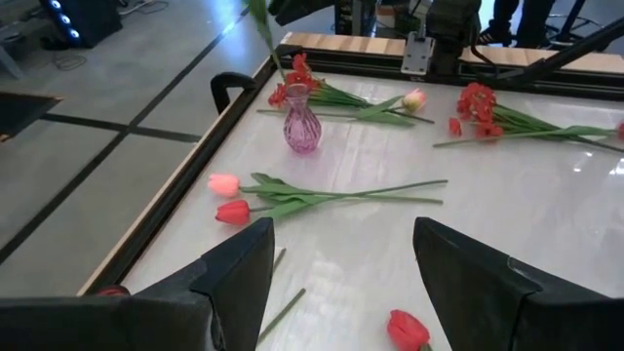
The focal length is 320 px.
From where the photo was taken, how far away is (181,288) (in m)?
0.061

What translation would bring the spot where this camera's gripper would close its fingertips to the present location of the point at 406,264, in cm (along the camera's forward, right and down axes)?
(27.6, 10.1, 8.6)

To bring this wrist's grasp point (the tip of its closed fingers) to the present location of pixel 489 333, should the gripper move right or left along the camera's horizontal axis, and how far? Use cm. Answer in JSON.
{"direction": "right", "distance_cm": 2.7}

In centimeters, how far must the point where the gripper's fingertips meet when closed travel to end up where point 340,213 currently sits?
33.6

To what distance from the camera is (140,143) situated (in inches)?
73.92

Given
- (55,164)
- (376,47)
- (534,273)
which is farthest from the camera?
(55,164)

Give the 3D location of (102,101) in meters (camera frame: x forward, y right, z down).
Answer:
(2.212, -1.503, -0.542)

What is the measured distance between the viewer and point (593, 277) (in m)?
0.360

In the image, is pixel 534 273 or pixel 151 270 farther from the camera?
pixel 151 270

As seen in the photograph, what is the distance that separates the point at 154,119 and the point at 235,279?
225.1 cm

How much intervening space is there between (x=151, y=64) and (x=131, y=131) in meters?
0.851

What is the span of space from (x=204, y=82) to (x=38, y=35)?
6.080 ft

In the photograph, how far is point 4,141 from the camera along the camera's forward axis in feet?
6.505

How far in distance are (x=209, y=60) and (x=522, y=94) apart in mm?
2408

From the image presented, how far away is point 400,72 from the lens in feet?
2.132

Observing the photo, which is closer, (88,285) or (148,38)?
(88,285)

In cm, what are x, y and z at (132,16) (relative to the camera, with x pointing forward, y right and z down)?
(322.7, -189.2, -167.8)

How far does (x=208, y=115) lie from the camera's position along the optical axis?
2023mm

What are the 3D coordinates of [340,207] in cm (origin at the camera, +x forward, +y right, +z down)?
(45.0, 3.6, 4.1)

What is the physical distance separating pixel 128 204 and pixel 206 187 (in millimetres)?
1338

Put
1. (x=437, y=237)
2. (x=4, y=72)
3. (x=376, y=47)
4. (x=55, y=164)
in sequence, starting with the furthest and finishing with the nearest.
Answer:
(x=4, y=72)
(x=55, y=164)
(x=376, y=47)
(x=437, y=237)

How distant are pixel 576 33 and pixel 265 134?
276.1 centimetres

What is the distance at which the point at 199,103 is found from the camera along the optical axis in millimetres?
2121

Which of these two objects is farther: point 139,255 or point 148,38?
point 148,38

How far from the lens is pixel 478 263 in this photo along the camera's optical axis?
0.233 ft

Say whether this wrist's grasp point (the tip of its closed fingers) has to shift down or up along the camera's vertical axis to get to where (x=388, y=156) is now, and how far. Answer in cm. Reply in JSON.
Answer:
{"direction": "up", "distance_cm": 5.5}

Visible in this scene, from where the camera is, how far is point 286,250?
0.409 meters
